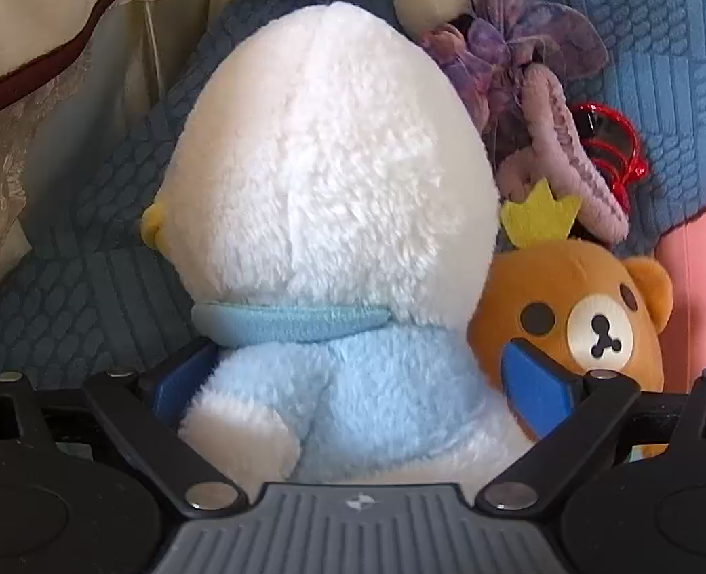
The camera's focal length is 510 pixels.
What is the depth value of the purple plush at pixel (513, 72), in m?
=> 0.257 m
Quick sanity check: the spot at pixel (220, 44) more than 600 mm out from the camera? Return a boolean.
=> false
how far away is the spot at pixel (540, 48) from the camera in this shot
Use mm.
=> 261 mm
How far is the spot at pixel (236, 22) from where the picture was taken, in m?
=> 0.276 m
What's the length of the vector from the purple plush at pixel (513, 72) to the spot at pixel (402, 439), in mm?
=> 233 mm
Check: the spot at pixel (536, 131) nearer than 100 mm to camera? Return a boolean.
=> false
